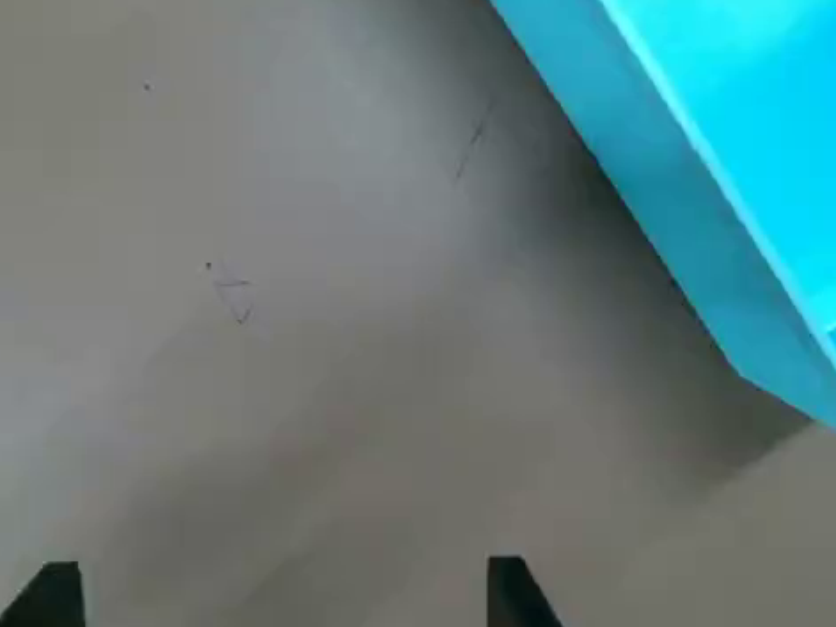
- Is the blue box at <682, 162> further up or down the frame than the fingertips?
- Up
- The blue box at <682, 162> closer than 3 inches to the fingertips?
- No
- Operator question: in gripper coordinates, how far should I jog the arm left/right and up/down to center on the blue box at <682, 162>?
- Right: 4.8 inches, up: 3.9 inches
